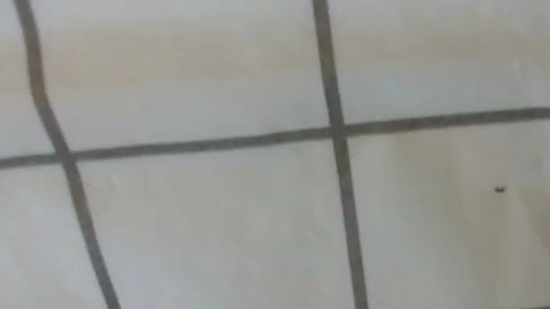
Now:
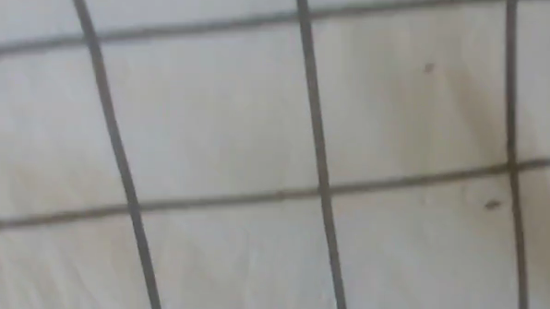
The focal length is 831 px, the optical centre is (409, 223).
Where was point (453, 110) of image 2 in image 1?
[531, 237]
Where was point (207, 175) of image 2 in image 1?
[215, 308]
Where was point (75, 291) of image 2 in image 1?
out of view
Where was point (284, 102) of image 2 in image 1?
[314, 227]
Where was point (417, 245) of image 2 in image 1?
out of view
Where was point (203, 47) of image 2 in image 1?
[209, 162]
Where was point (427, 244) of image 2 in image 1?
out of view
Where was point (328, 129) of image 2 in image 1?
[370, 258]
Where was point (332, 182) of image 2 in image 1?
out of view
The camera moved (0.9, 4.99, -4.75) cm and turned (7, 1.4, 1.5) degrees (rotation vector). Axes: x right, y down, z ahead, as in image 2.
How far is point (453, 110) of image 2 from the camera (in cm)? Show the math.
In image 1: (531, 237)
Lens distortion: small
With the camera's turn undone = (531, 237) rotated by (-7, -1.4, -1.5) degrees = (513, 336)
Parallax in y = 336 − 110 = 226 px
Pixels from centre = 336 − 223 = 113 px
Depth = (focal length × move down − pixels from centre × move ahead) / parallax = (831 × 4.99 − 113 × (-4.75)) / 226 = (4146.69 − (-536.75)) / 226 = 4683.44 / 226 = 20.7 cm
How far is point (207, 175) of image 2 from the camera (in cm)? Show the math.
In image 1: (215, 308)
Lens distortion: small
With the camera's turn undone = (215, 308) rotated by (-7, -1.4, -1.5) degrees = (193, 419)
Parallax in y = 419 − 175 = 244 px
Pixels from centre = 419 − 223 = 196 px
Depth = (focal length × move down − pixels from centre × move ahead) / parallax = (831 × 4.99 − 196 × (-4.75)) / 244 = (4146.69 − (-931)) / 244 = 5077.69 / 244 = 20.8 cm
